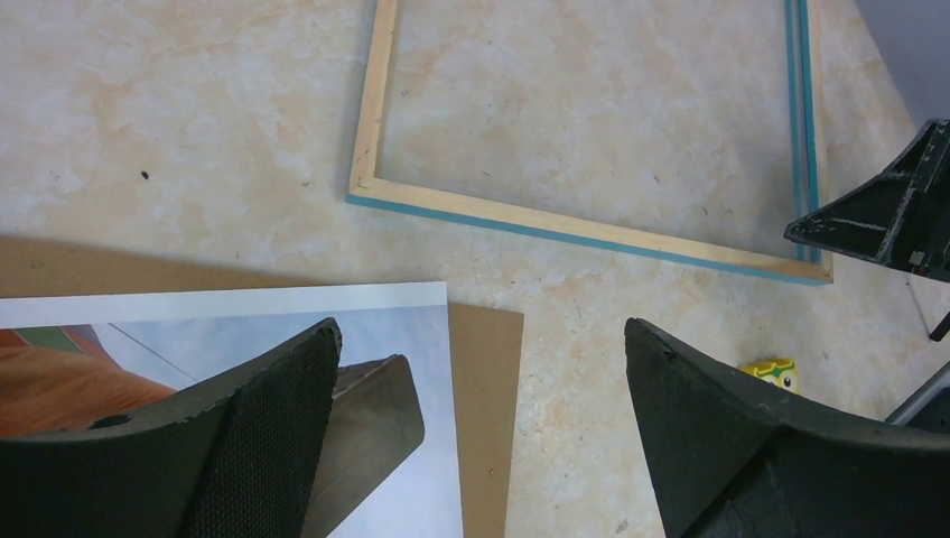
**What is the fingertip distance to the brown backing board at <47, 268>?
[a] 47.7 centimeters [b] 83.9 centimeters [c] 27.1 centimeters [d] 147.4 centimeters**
c

